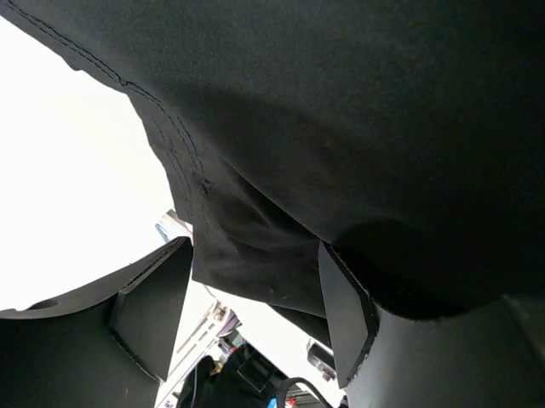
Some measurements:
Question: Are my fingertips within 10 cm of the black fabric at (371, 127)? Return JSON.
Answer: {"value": true}

